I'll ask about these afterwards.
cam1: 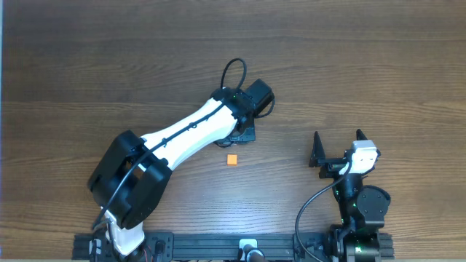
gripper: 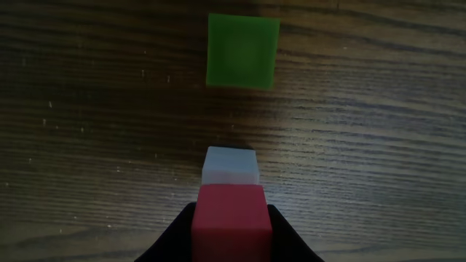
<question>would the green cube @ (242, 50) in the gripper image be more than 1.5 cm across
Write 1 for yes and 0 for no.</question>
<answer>1</answer>
